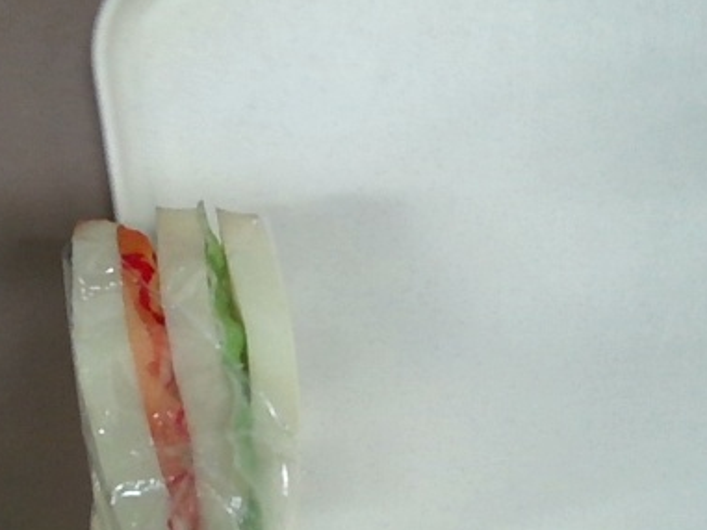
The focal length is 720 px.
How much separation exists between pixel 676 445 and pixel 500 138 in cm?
14.9

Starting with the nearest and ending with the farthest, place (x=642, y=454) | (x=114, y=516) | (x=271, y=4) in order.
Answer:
(x=114, y=516) → (x=271, y=4) → (x=642, y=454)

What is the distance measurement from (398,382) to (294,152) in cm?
9.4

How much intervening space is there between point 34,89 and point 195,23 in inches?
2.29

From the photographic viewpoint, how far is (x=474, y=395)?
28.1 centimetres

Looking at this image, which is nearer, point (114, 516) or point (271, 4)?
point (114, 516)

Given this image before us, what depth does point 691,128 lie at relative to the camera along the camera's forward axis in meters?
0.278

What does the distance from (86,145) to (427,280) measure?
0.427 feet

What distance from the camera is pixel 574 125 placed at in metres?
0.270

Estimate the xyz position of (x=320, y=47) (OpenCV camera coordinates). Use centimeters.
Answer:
(-1.2, -7.3, 25.1)

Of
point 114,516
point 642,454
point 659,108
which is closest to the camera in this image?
point 114,516

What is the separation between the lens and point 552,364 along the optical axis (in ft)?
0.933

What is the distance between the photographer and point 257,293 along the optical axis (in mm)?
162

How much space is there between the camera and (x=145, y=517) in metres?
0.125

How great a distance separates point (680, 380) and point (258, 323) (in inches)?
8.24

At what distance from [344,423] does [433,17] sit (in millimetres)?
149

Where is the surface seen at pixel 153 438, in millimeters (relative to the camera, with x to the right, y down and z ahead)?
(-38, 33, 133)

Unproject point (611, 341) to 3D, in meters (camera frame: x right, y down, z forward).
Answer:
(0.101, 0.031, 0.287)

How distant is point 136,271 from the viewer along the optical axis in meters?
0.160

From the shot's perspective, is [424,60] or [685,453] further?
[685,453]

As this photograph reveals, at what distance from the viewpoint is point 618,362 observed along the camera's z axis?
0.949 ft

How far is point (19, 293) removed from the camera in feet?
0.813

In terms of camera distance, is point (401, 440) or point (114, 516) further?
point (401, 440)
